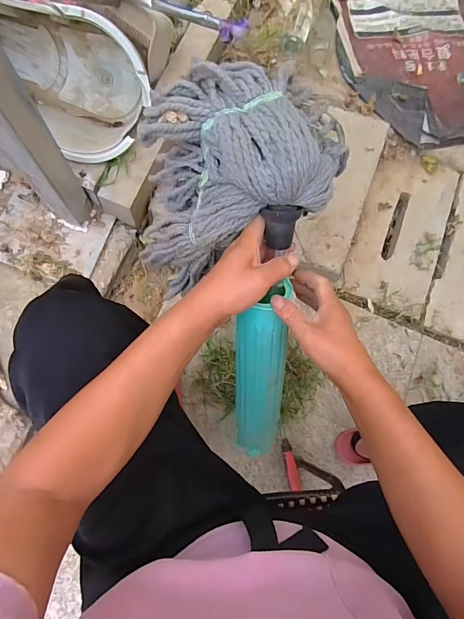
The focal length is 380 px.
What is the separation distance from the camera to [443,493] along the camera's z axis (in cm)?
31.3

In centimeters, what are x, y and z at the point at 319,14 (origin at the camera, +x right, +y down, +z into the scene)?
(21.9, -73.7, 94.9)

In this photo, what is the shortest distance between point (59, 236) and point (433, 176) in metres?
0.880

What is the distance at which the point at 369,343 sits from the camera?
2.694 feet

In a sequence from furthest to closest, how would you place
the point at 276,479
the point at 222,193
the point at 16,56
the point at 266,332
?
the point at 16,56 > the point at 276,479 > the point at 266,332 > the point at 222,193

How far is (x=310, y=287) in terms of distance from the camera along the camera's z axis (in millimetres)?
432

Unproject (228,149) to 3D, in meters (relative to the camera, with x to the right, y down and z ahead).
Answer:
(-0.003, -0.142, 0.338)

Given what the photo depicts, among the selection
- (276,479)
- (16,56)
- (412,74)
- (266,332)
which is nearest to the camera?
(266,332)

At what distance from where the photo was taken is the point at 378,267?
87.2 cm

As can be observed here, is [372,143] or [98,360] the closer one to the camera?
[98,360]

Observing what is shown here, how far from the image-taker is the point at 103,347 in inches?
13.98

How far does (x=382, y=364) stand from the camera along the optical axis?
2.675 feet

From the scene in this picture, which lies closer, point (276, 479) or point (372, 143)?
point (276, 479)

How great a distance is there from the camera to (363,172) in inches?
33.62

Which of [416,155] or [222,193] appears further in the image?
[416,155]

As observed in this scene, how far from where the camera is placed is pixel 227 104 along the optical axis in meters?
0.350

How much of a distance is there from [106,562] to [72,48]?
983 millimetres

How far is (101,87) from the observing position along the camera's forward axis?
2.947 feet

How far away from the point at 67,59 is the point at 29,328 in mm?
793

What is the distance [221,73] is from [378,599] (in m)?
0.468

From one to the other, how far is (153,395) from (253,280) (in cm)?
13.6

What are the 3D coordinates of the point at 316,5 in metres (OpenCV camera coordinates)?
(0.213, -0.766, 0.955)

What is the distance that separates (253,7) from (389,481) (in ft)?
3.698
